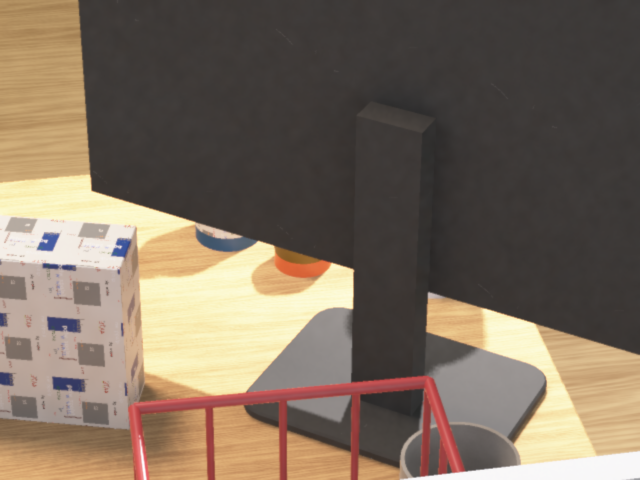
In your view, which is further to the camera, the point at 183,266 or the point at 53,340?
the point at 183,266

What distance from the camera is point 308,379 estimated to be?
1.645 meters

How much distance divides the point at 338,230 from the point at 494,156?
6.64 inches

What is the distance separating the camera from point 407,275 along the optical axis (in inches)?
60.27

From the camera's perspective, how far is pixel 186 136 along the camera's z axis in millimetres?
1604

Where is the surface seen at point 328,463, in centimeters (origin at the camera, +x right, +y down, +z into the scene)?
(0.7, 18.0, 157.0)

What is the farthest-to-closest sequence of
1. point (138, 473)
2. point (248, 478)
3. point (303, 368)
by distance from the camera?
point (303, 368)
point (248, 478)
point (138, 473)

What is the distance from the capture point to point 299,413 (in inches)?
63.27

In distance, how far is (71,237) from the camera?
5.091 ft

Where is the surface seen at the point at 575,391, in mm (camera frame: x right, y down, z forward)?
(405, 240, 3093)

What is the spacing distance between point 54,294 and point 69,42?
8.492 ft

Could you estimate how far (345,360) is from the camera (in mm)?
1668

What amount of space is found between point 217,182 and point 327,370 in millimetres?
188

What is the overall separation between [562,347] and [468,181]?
5.697 ft

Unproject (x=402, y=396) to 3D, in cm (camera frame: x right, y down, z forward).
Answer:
(6.8, 12.8, 159.8)

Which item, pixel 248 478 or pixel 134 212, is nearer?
pixel 248 478

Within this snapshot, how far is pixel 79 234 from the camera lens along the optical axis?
5.103 ft

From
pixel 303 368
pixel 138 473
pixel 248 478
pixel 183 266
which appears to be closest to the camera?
pixel 138 473

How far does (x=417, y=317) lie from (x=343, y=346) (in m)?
0.145

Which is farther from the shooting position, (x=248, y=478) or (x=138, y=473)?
(x=248, y=478)

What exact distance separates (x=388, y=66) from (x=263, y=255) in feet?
1.277

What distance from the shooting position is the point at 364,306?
1.568 metres

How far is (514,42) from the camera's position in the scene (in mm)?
1410
